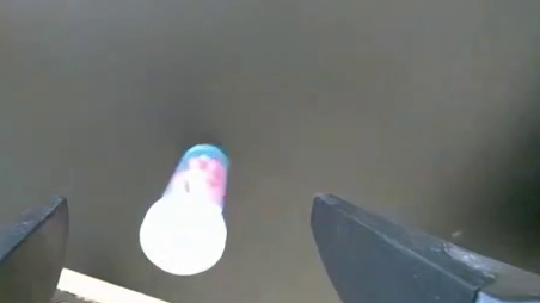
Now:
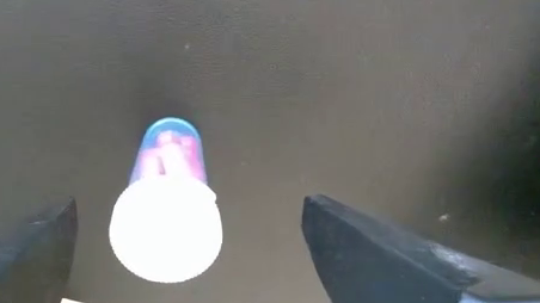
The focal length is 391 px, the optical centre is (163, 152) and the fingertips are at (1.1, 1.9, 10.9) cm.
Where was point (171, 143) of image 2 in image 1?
[198, 169]
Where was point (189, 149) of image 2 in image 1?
[212, 173]
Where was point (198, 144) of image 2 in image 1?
[224, 165]
